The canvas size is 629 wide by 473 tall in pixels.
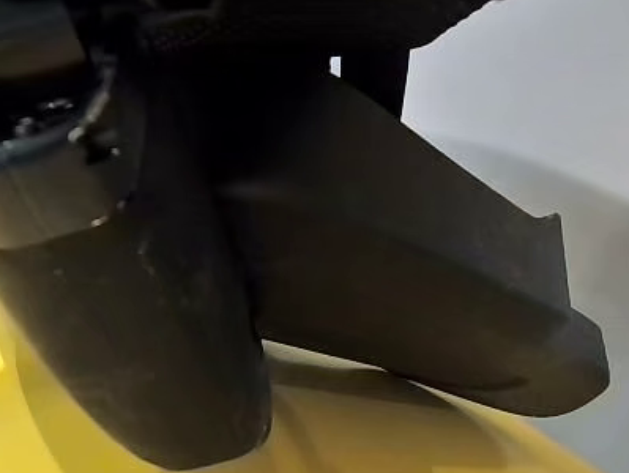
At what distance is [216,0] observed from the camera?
0.057 metres

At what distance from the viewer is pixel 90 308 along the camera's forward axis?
6.2 centimetres

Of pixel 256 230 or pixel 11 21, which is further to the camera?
pixel 256 230

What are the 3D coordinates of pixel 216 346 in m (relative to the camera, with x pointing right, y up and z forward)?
(-0.015, -0.017, 0.073)

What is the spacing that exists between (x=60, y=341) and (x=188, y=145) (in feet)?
0.112

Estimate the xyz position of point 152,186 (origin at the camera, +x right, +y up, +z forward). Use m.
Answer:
(-0.021, 0.006, 0.059)

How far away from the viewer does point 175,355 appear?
70mm

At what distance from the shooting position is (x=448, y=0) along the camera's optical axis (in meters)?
0.064

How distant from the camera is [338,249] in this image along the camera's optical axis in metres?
0.085

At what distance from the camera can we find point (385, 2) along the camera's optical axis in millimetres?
62

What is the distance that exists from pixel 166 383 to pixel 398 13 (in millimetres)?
63

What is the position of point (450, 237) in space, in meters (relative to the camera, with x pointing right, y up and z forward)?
(0.026, 0.000, 0.097)

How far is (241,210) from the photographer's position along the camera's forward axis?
0.250 ft

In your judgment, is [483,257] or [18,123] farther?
[483,257]

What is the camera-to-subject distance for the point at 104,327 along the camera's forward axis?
0.064 metres

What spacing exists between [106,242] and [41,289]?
12 mm

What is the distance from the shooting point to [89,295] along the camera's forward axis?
0.201 feet

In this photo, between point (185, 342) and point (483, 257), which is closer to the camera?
point (185, 342)

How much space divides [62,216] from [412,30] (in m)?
0.054
